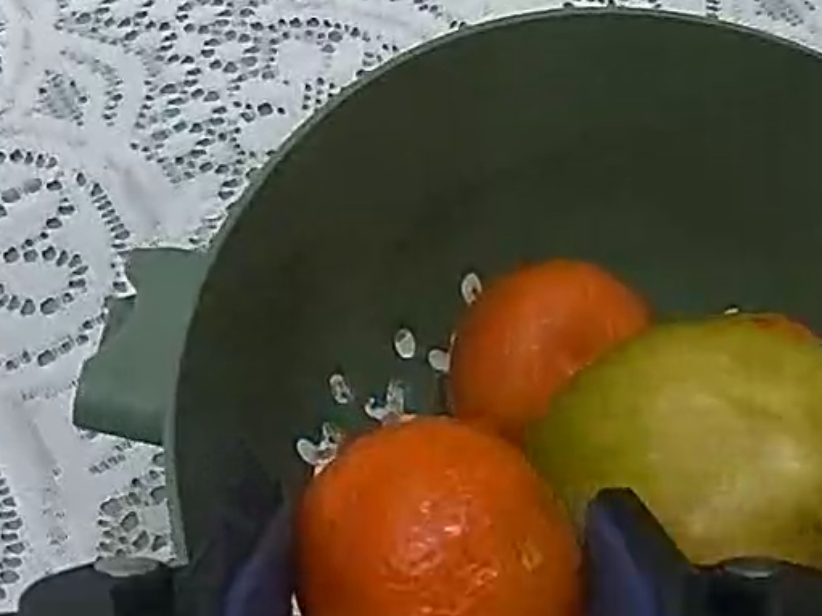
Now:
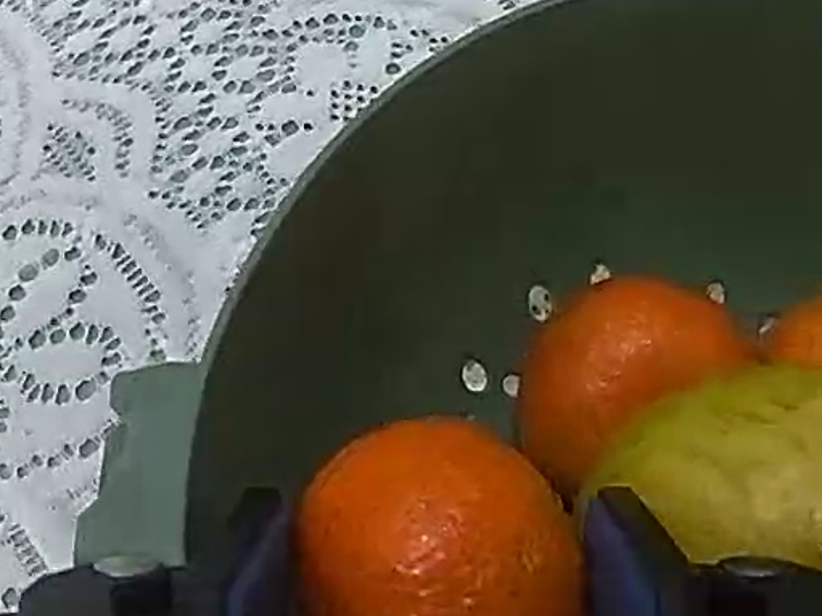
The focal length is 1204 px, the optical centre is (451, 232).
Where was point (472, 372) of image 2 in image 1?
[403, 339]
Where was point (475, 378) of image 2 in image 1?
[405, 345]
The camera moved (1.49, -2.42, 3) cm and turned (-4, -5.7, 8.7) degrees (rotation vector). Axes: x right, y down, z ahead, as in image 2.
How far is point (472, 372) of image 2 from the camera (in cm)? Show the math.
Match in image 1: (403, 339)
Lens distortion: small
Without the rotation = (403, 339) rotated by (4, 5.7, -8.7) degrees = (533, 252)
Disparity in y = 252 - 372 = -120 px
Pixels from centre = 252 - 232 = 20 px
Depth = (focal length × move down - pixels from centre × move ahead) / disparity = (1204 × (-2.42) - 20 × 3) / (-120) = (-2913.68 - 60) / (-120) = -2973.68 / (-120) = 24.8 cm
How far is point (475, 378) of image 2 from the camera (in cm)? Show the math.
Match in image 1: (405, 345)
Lens distortion: small
Without the rotation = (405, 345) rotated by (4, 5.7, -8.7) degrees = (536, 258)
Disparity in y = 258 - 378 = -120 px
Pixels from centre = 258 - 232 = 26 px
Depth = (focal length × move down - pixels from centre × move ahead) / disparity = (1204 × (-2.42) - 26 × 3) / (-120) = (-2913.68 - 78) / (-120) = -2991.68 / (-120) = 24.9 cm
